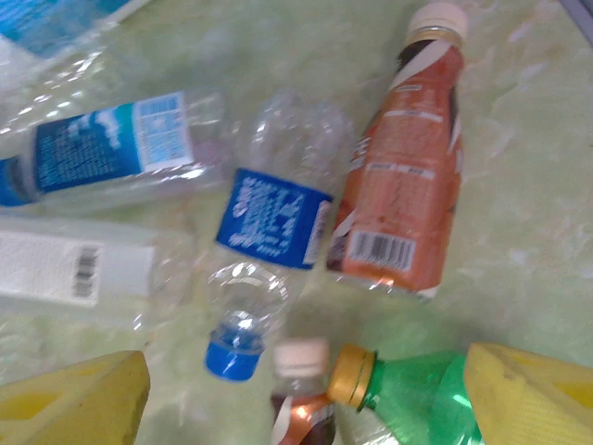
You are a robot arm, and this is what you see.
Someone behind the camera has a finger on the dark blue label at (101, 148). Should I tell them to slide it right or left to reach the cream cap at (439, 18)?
right

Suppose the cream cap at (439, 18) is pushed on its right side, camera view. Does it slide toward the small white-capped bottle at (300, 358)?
yes

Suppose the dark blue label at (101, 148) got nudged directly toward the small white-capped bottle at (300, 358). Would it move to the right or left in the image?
right

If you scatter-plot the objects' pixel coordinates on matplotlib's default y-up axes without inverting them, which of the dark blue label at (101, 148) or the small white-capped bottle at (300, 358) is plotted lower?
the dark blue label

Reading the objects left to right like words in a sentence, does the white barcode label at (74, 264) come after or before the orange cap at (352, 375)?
before

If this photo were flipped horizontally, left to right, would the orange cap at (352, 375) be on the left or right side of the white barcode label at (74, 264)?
left

